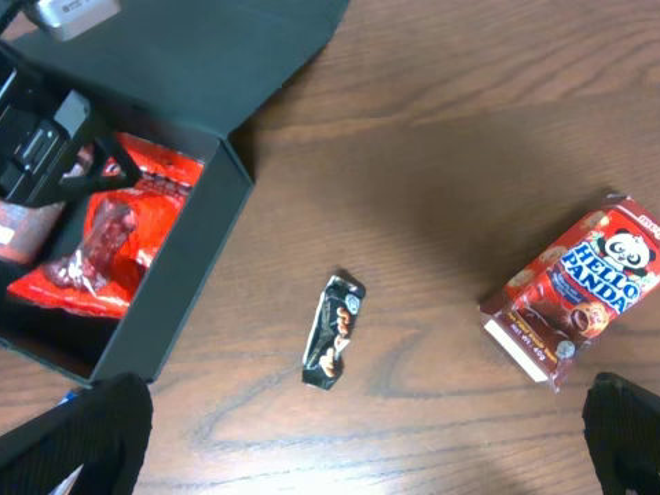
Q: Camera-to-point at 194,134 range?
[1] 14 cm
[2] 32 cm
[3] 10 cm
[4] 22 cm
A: 2
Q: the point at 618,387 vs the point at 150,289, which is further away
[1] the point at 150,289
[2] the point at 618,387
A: 1
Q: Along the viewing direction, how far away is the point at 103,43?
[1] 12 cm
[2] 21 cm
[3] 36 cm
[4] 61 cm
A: 3
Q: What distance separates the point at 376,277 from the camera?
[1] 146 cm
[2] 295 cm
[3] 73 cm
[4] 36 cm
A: 4
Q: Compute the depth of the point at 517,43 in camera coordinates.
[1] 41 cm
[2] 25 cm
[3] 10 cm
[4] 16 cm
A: 1
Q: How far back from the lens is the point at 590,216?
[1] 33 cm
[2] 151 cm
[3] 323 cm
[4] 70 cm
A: 1
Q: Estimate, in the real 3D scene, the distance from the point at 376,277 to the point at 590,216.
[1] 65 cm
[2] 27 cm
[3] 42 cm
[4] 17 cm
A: 4
